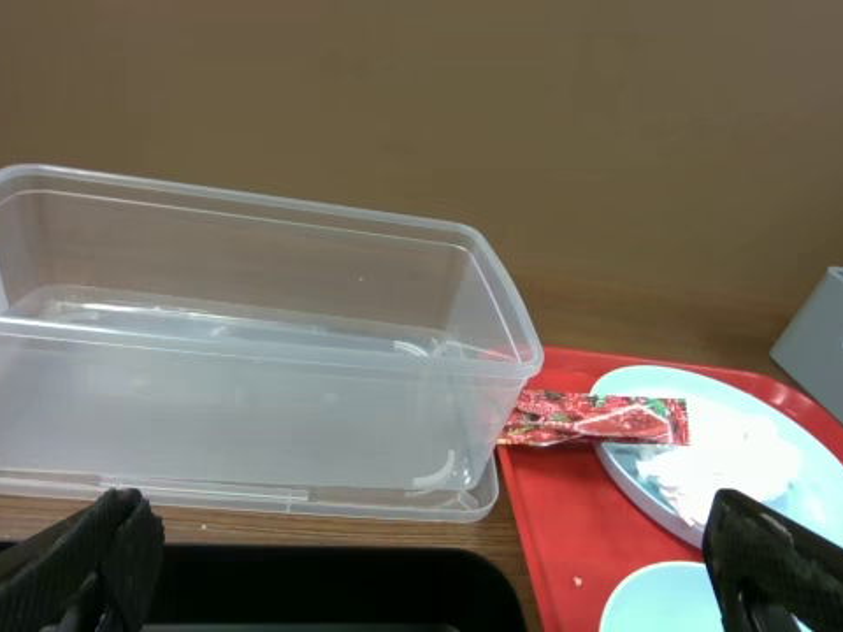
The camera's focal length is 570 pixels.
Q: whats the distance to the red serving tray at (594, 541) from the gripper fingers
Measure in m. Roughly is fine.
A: 0.26
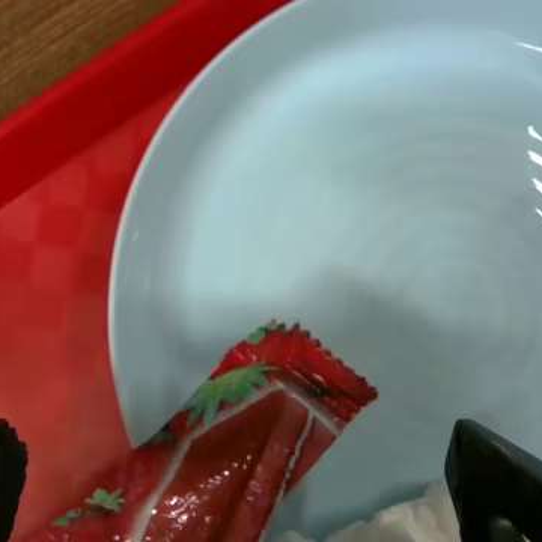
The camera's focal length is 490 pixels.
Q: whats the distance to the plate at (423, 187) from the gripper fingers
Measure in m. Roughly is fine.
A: 0.10
